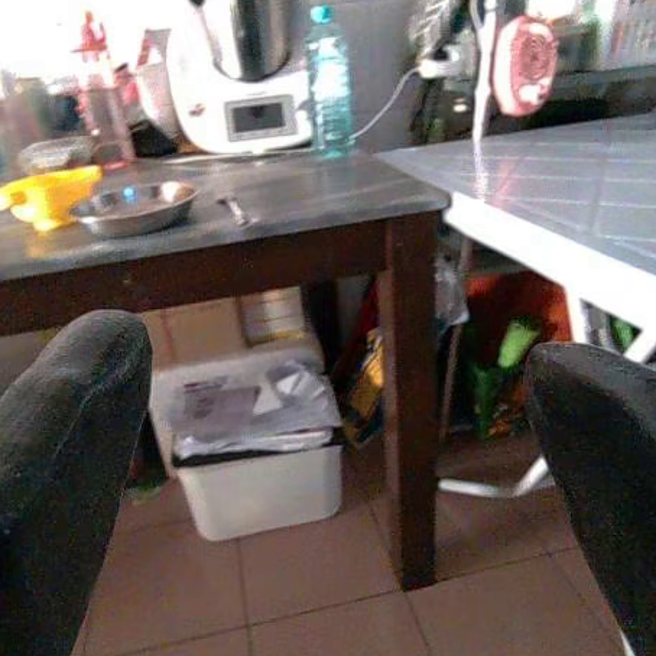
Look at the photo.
At a 2cm opening, is the bottle too wide for the gripper fingers? Return JSON.
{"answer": true}
Hey, how would you shift the bottle located at (325, 46) so it ends up where the white appliance located at (230, 116) is? Use the camera's left/right, up/down and forward/back. Report lengths in centimetres. Use signs: + is right and up and forward. Return JSON.
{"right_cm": -15.9, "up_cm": -6.5, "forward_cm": 12.1}
